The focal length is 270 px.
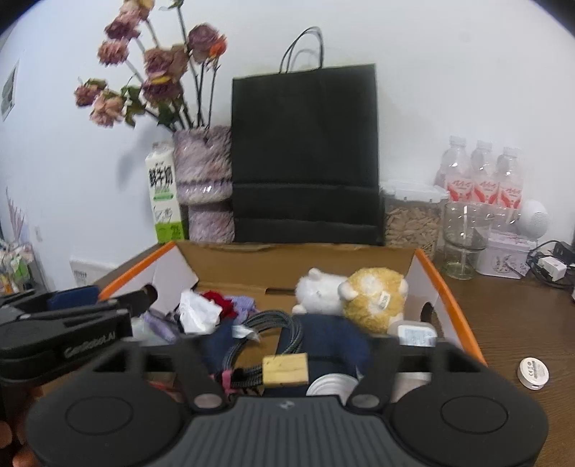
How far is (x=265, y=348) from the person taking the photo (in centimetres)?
26.1

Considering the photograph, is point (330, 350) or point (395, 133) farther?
point (395, 133)

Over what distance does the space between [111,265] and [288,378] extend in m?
0.955

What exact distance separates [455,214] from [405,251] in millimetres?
171

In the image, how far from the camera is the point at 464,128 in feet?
1.313

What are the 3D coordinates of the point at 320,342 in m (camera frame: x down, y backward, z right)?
(0.072, -0.223, 0.028)

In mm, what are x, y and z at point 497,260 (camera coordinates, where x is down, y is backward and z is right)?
(1, -356, 359)

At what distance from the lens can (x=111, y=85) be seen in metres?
0.559

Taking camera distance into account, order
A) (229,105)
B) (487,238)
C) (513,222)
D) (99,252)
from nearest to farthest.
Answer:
(487,238), (513,222), (229,105), (99,252)

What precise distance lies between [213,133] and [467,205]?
1.574 ft

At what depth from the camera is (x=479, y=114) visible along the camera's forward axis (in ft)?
1.229

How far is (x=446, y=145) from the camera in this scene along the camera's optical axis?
1.408 feet

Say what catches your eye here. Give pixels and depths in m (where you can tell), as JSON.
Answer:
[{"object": "grey braided cable", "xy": [266, 334]}, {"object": "yellow block", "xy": [285, 370], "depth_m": 0.177}, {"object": "small white disc", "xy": [533, 371]}]

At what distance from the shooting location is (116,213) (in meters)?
0.745

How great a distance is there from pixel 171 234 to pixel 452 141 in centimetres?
62.3

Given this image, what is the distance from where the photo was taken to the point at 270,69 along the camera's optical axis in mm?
456

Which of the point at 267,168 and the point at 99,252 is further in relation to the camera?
the point at 99,252

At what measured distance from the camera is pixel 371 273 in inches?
8.35
